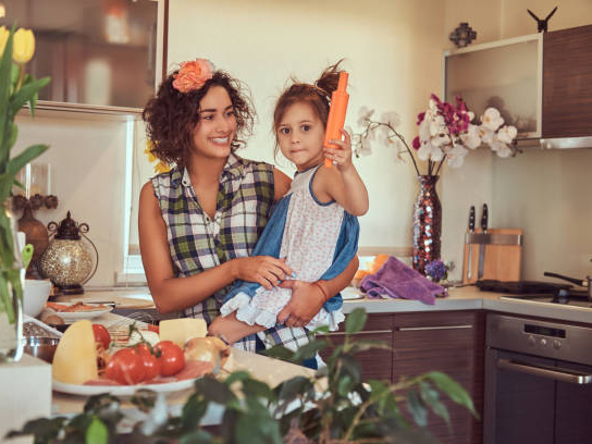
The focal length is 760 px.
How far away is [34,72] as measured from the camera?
2.66 metres

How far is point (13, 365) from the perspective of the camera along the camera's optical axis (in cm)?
90

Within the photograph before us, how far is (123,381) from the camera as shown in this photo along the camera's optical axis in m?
1.05

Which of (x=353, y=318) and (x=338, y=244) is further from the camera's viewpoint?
(x=338, y=244)

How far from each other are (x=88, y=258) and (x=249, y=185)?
1.14 metres

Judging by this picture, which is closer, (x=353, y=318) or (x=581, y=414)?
(x=353, y=318)

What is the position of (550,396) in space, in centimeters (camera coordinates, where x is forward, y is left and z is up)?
(290, -97, -67)

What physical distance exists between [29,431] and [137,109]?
2170 millimetres

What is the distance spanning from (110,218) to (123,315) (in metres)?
0.74

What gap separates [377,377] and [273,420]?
7.47 ft

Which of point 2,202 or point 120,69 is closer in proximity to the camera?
point 2,202

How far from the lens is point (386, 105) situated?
12.3 ft

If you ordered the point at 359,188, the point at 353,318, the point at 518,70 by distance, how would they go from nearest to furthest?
1. the point at 353,318
2. the point at 359,188
3. the point at 518,70

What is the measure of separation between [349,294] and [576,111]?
1.18m

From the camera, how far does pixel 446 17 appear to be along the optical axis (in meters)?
3.86

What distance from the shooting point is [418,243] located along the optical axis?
3429mm

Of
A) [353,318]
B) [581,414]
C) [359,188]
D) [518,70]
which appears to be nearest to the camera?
[353,318]

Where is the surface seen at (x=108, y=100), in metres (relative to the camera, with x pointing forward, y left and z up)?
(2.75, 0.68, 0.44)

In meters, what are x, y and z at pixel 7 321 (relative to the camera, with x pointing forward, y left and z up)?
(0.92, 0.35, -0.12)

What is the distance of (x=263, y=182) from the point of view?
199 cm

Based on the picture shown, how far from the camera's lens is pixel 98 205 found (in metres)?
3.13

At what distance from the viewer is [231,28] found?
3.33 meters

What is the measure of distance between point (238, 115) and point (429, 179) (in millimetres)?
1529
